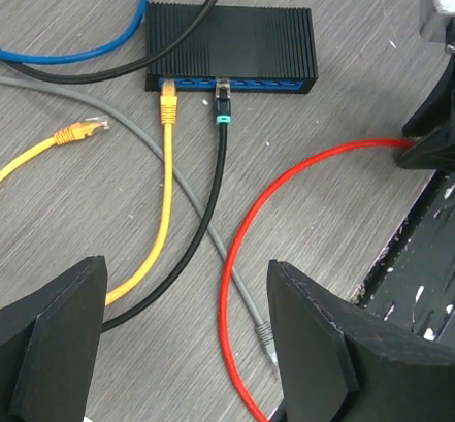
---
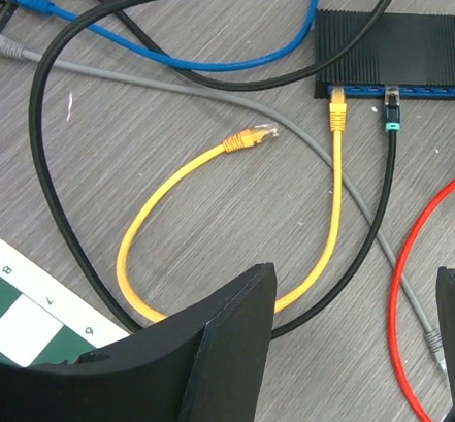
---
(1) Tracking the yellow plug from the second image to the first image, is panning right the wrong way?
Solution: Yes.
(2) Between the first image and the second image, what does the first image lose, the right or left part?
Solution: Left.
